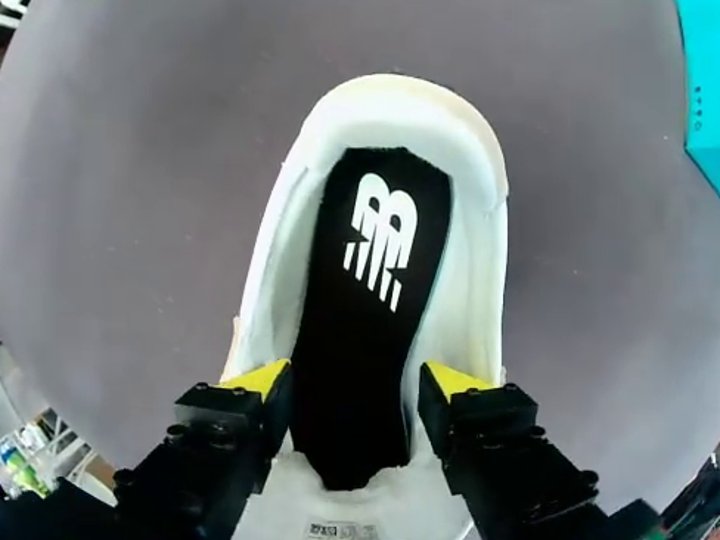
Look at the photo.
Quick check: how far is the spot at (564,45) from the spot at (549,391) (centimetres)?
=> 26 centimetres
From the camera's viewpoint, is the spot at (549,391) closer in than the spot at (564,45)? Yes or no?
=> no
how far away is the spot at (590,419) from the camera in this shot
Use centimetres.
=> 20 centimetres
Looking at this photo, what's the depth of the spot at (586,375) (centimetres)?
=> 19 centimetres
